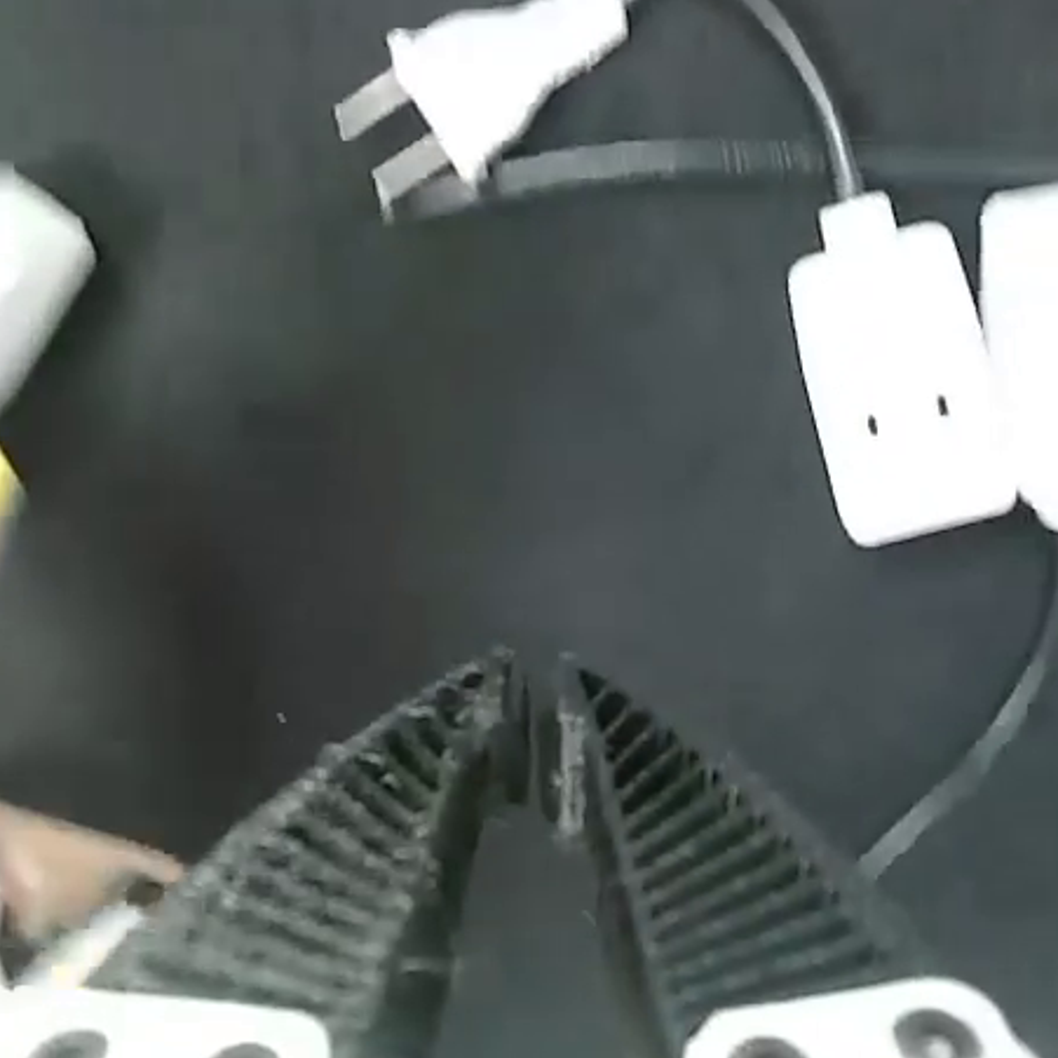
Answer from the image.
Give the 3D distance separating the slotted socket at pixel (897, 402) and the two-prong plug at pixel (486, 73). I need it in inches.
About 3.5in, straight-line.
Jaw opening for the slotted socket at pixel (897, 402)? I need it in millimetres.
I'd estimate 30mm.
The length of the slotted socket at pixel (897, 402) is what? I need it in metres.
It comes to about 0.059m.
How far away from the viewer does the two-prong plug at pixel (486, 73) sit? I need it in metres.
The camera is 0.182m from the two-prong plug at pixel (486, 73).
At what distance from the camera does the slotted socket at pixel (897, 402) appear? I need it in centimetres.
18.2cm, roughly.
